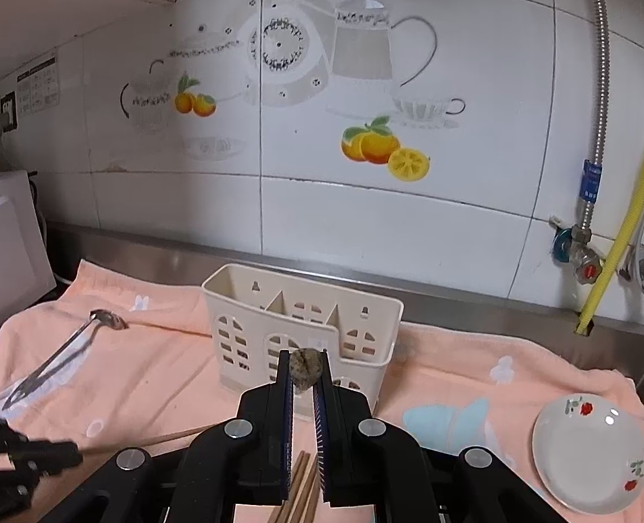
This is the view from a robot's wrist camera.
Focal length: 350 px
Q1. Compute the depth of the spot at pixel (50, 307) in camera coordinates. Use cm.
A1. About 43.3 centimetres.

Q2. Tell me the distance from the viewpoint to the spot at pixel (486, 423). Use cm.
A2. About 35.3 centimetres.

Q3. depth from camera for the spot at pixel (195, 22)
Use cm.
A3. About 33.6 centimetres.

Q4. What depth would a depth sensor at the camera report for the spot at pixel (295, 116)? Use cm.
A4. About 36.9 centimetres.

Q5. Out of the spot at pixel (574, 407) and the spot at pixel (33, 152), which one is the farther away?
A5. The spot at pixel (33, 152).

